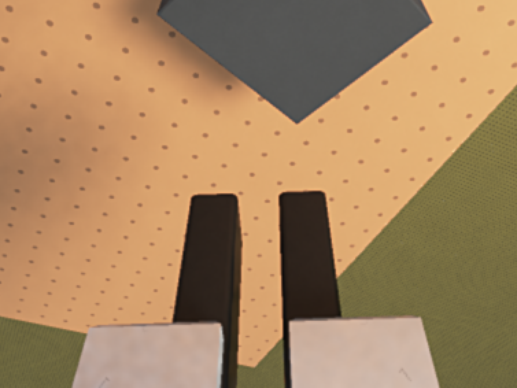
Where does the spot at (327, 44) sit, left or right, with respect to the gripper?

right

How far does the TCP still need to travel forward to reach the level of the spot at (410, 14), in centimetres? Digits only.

6.9

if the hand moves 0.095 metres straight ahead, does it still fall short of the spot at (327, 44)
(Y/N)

N.

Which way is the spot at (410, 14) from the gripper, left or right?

right

